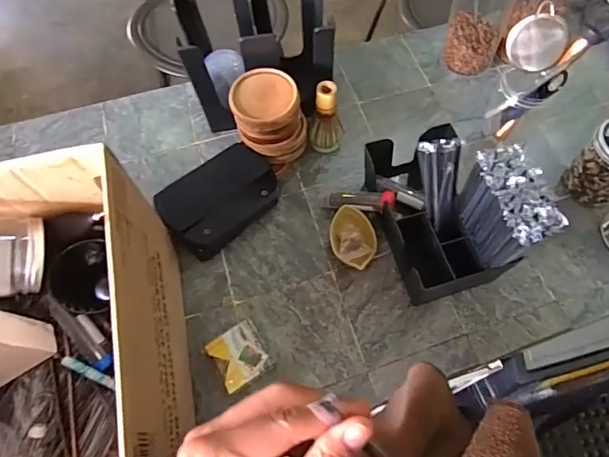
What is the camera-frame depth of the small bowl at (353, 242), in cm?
68.8
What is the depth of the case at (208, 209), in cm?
70.8
